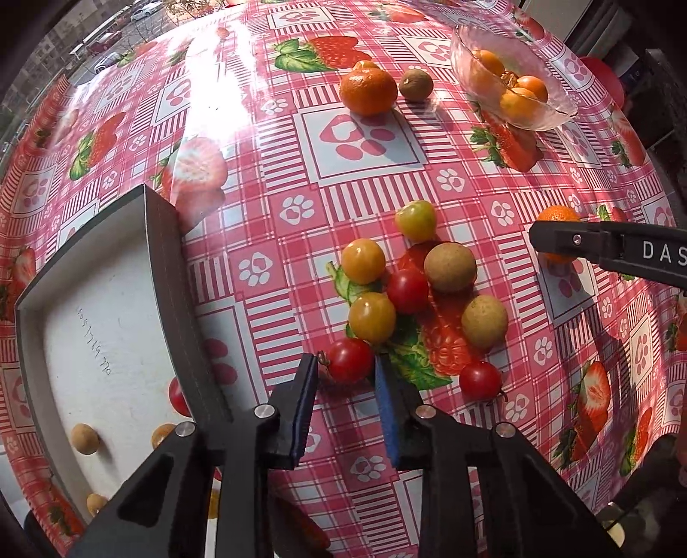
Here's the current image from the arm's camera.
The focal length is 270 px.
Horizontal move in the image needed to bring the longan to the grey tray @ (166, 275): left.
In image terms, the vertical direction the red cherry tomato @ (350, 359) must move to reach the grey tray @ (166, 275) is up.
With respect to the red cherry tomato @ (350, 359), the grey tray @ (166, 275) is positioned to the left in the frame.
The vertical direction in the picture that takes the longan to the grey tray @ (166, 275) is down.
